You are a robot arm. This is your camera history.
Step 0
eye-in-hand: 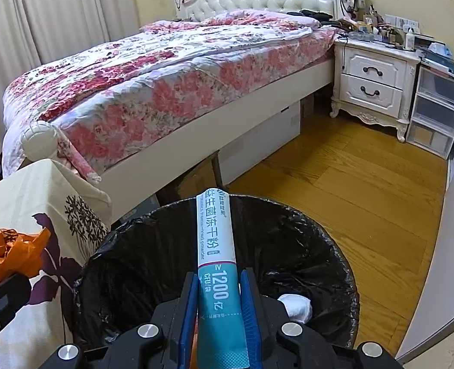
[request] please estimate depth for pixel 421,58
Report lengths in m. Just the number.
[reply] 1.095
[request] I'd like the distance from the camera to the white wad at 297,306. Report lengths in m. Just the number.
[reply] 0.262
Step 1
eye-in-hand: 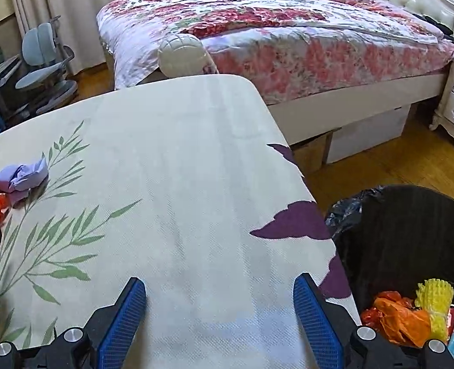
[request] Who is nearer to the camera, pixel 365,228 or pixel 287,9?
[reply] pixel 365,228
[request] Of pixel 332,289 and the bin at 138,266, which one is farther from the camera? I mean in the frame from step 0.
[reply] bin at 138,266
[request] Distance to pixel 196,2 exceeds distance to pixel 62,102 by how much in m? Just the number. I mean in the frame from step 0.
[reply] 1.716
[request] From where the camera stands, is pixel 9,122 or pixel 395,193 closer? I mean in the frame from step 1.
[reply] pixel 395,193
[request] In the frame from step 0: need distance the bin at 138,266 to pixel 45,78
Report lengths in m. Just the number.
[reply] 1.601
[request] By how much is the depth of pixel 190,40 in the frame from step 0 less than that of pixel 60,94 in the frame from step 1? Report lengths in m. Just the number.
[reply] 0.904
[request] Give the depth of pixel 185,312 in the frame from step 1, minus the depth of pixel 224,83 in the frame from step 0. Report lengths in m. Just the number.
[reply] -0.807
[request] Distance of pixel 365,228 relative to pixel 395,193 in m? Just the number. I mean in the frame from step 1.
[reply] 0.058
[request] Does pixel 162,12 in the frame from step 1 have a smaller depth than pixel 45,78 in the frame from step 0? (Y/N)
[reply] Y
